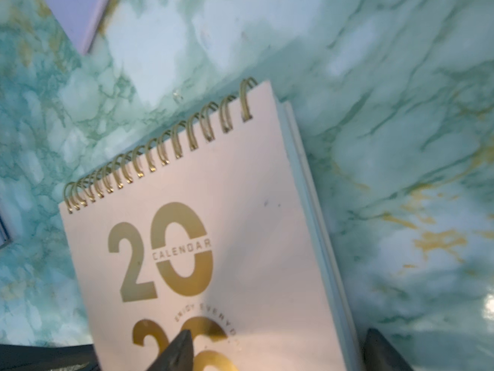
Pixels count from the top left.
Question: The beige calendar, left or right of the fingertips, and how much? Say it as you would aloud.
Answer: left by three centimetres

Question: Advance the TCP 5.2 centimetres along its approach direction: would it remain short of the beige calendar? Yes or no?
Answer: no

